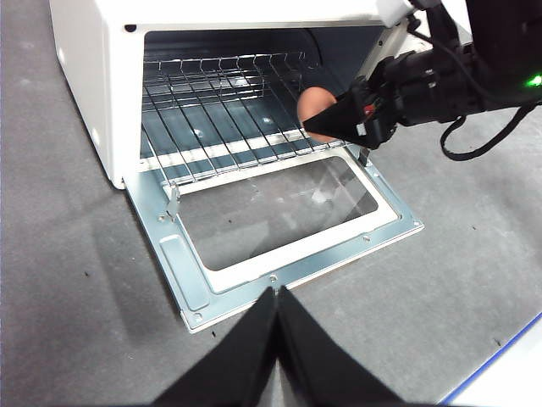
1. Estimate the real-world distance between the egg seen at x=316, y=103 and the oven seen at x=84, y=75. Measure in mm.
around 226 mm
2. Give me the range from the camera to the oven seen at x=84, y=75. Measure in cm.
around 33.9 cm
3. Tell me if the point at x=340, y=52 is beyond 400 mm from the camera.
yes
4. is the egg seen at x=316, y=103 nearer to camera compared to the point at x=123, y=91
no
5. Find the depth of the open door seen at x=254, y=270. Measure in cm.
around 38.8 cm
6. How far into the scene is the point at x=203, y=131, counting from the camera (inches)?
around 18.7 in
